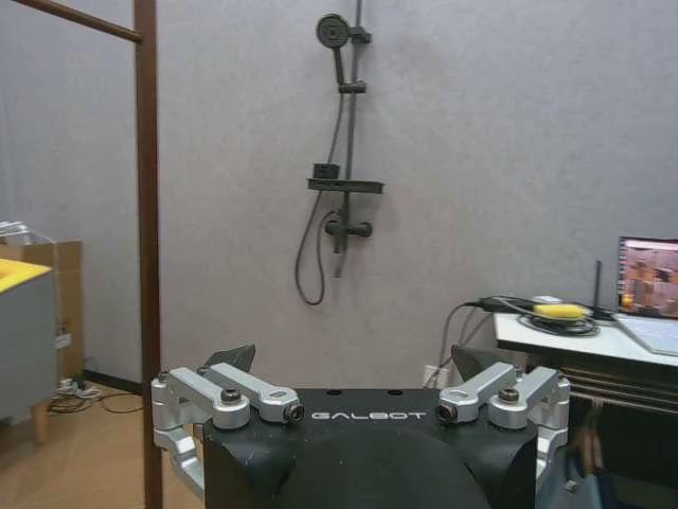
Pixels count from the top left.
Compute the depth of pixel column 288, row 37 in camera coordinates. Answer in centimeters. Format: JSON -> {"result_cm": 167.3}
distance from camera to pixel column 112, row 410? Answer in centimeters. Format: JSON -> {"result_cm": 192.5}
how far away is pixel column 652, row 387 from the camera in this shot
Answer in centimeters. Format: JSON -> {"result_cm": 98.7}
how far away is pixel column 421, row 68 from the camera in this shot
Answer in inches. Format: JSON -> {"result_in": 59.7}
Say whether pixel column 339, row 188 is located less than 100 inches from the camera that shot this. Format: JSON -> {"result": true}
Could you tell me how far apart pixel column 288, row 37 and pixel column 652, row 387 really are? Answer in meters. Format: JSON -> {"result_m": 1.676}
